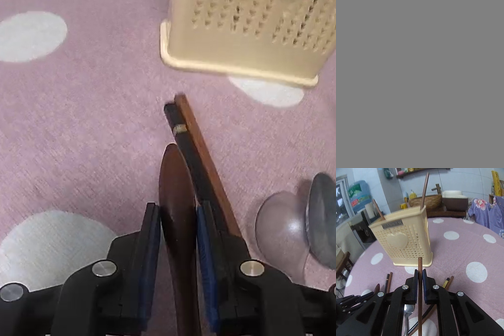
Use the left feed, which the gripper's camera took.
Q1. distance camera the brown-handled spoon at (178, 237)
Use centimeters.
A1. 11.5 cm

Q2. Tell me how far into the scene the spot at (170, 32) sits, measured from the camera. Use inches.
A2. 7.6 in

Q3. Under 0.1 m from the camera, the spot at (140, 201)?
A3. no

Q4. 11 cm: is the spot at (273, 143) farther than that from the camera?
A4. yes

